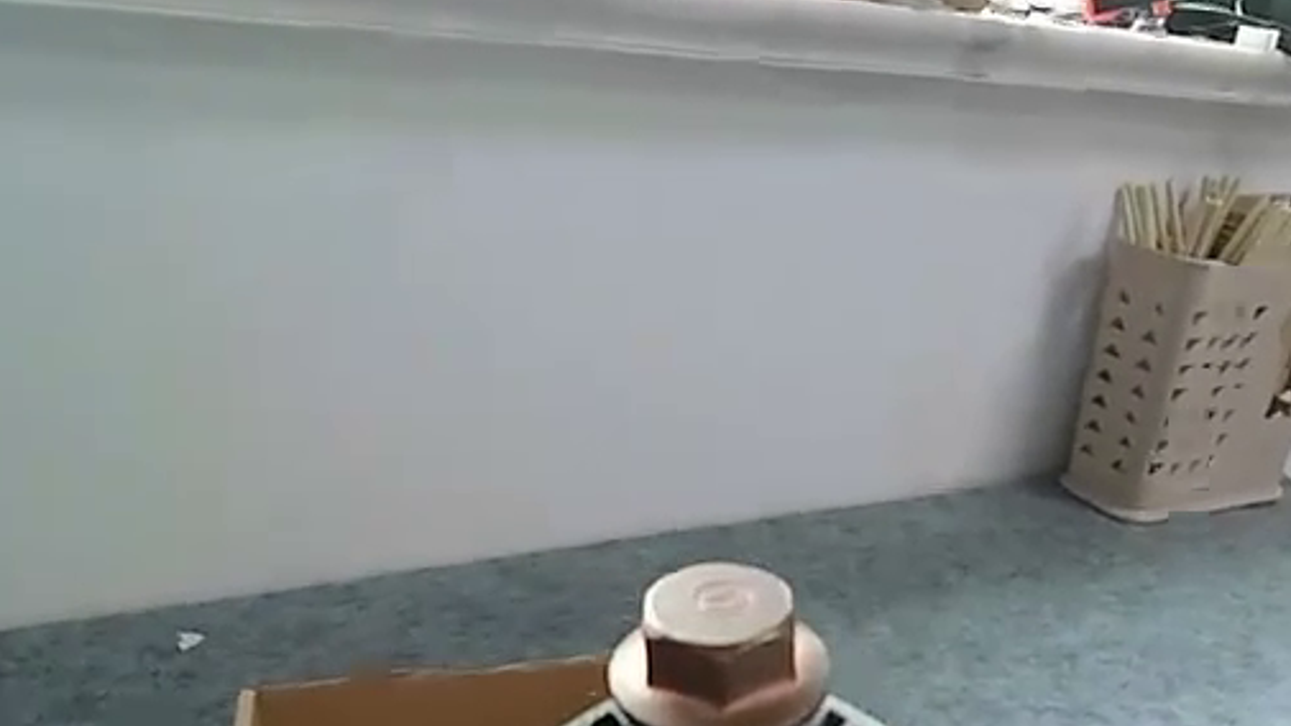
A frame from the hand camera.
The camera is 273mm above the table.
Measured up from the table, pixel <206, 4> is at 238mm.
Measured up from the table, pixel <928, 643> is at 0mm.
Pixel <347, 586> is 0mm above the table.
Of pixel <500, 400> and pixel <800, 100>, pixel <800, 100> is higher.
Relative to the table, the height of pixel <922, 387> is 69mm.
